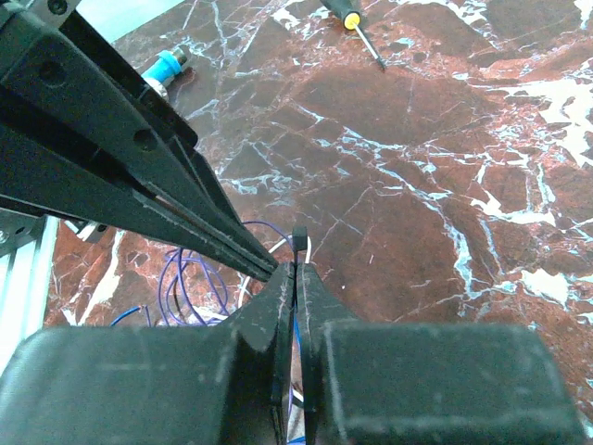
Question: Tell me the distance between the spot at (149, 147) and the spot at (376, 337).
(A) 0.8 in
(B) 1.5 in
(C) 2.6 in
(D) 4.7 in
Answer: D

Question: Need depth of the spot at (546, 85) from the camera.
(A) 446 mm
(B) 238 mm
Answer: B

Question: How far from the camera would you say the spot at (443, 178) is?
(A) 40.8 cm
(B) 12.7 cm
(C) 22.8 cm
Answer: C

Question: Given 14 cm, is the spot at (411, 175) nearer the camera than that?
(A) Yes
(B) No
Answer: B

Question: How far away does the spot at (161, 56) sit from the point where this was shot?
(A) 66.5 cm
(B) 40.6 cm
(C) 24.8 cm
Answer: B

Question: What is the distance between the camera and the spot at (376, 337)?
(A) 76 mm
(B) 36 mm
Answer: B

